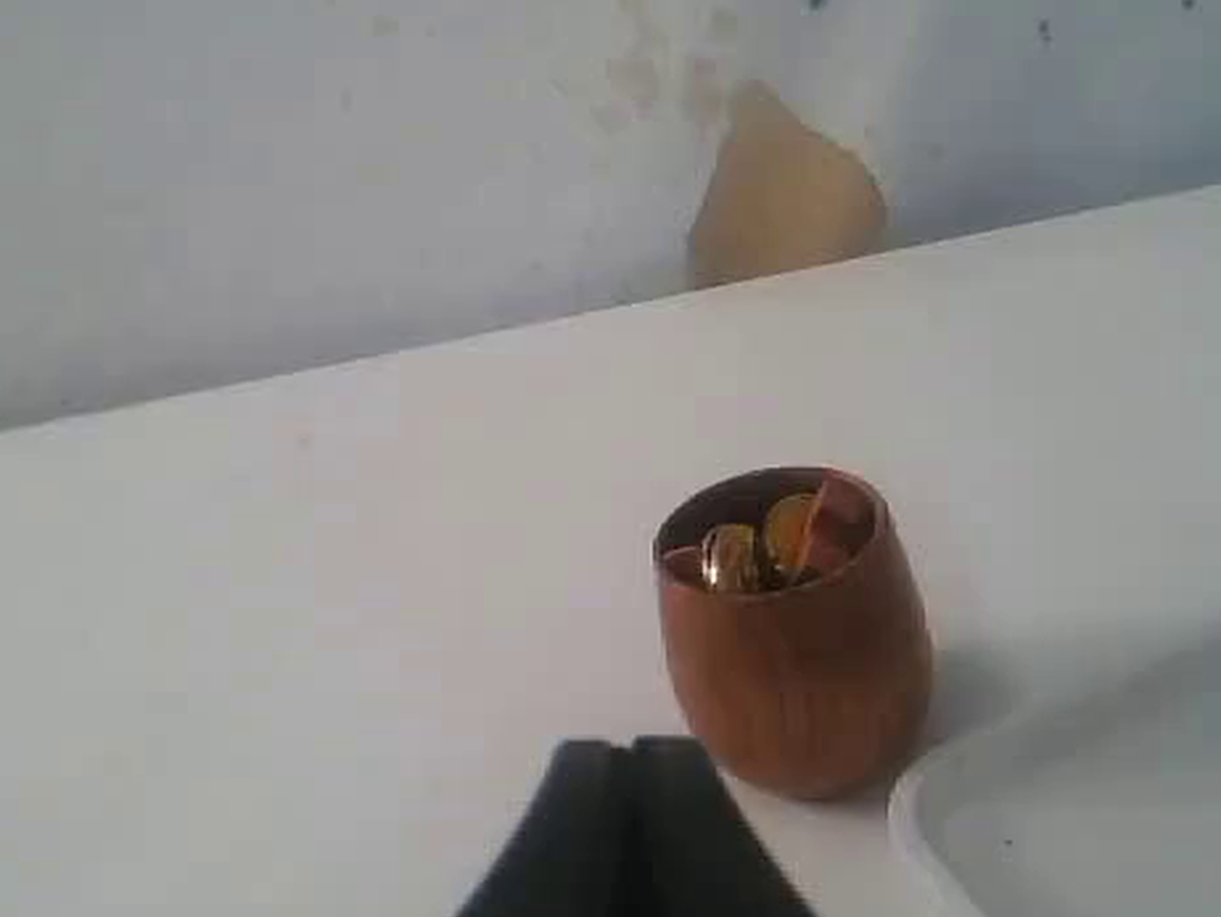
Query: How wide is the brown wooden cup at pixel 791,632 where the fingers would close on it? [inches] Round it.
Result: About 3 in.
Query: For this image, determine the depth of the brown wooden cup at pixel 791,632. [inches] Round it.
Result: About 13 in.
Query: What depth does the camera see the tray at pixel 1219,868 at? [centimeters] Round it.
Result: Approximately 32 cm.
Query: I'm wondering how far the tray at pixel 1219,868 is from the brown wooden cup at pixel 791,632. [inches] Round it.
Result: 5 in
